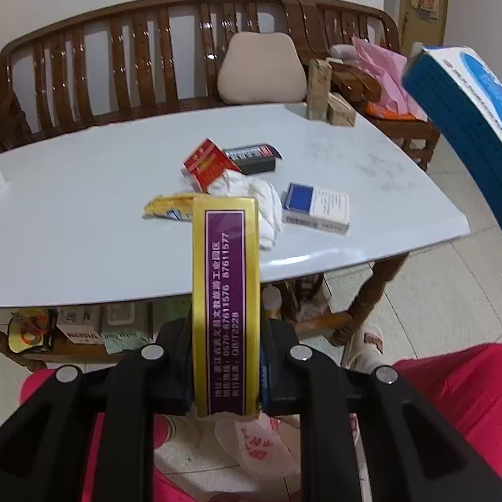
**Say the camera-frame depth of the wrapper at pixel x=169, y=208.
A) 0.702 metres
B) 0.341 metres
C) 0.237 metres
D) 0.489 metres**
B) 0.341 metres

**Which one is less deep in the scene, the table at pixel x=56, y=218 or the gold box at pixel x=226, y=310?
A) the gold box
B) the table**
A) the gold box

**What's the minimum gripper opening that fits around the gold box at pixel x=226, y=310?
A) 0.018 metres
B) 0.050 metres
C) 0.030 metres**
A) 0.018 metres

